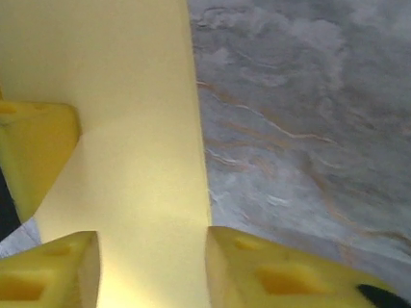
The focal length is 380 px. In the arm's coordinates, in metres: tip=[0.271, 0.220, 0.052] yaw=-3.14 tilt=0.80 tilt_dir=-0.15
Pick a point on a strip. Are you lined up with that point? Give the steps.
Strip: at (99, 17)
Spot straight below the gripper: (237, 188)
Gap right in the image ≈ -0.047 m
Gap up in the image ≈ 0.051 m
Image right, in the arm's axes = (cos(yaw), sin(yaw)) = (cos(-3.14), sin(-3.14)) = (-1.000, -0.002)
Image up, in the arm's axes = (-sin(yaw), cos(yaw)) = (0.002, -1.000)
Move = gap right × image right + gap up × image up = -0.047 × (-1.000, -0.002) + 0.051 × (0.002, -1.000) = (0.047, -0.051) m
Goal = tip + move = (0.271, 0.220) + (0.047, -0.051) = (0.318, 0.169) m
Length of the move = √(0.047² + (-0.051)²) = 0.069 m
Lined up (within 0.02 m)? 0.069 ≥ 0.02, so no
